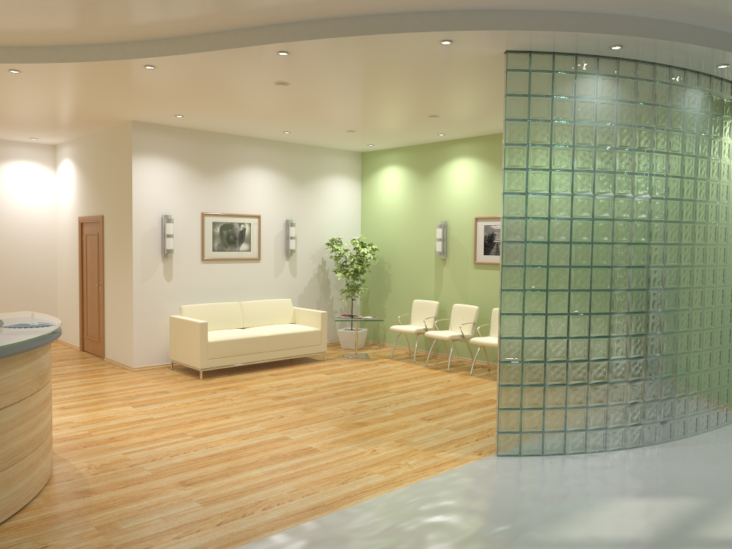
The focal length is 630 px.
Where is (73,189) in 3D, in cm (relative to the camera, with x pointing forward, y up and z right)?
(1012, 135, -466)

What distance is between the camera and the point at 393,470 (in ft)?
16.3

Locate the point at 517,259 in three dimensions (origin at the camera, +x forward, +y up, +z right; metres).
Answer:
(5.25, 0.12, 1.25)

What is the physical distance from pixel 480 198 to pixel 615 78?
4032mm

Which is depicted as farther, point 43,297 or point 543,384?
point 43,297

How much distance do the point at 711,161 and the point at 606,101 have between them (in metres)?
1.40

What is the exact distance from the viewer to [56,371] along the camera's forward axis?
849cm

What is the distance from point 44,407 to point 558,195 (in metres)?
4.27

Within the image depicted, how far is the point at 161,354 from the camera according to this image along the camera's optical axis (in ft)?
28.9

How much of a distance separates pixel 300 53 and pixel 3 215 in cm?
734

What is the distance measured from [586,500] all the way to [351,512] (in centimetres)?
166

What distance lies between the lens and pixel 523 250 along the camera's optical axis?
524 centimetres

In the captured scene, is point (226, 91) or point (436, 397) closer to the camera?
point (226, 91)

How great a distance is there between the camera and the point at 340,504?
4.32 meters

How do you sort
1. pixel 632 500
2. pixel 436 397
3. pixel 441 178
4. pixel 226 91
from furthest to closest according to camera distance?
1. pixel 441 178
2. pixel 436 397
3. pixel 226 91
4. pixel 632 500

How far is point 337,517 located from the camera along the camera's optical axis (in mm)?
4106

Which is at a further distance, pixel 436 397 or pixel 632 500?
pixel 436 397

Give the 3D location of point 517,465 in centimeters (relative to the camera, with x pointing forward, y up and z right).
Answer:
(511, -154, 123)

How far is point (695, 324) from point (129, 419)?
5512 millimetres

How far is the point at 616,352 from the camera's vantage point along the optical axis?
547cm

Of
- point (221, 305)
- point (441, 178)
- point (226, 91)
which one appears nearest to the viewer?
point (226, 91)

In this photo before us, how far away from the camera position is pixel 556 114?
522 centimetres

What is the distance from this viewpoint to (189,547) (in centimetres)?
369
